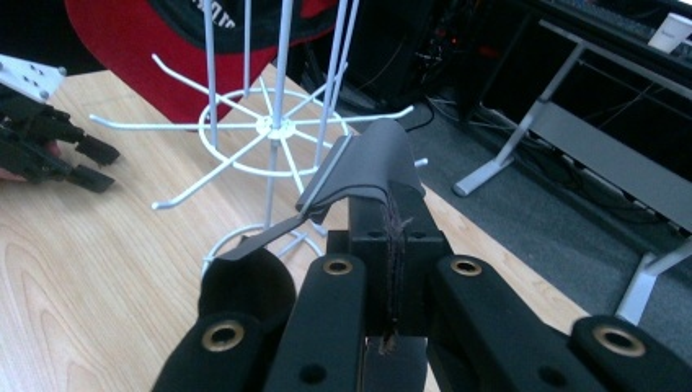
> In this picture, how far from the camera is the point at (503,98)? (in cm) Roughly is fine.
200 centimetres
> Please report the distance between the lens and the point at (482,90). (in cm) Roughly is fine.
154 centimetres
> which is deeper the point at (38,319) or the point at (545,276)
The point at (545,276)
